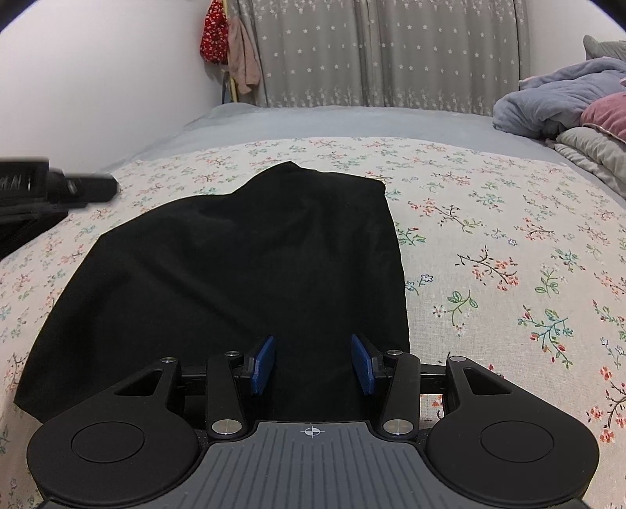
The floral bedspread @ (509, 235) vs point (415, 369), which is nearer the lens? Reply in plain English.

Should be point (415, 369).

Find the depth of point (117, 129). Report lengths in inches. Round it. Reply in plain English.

Estimated at 50 inches.

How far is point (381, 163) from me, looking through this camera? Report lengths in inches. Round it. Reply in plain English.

Close to 15 inches.

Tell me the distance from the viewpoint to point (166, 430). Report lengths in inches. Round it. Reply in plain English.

Roughly 2 inches from the viewpoint.

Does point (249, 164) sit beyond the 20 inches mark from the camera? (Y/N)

N

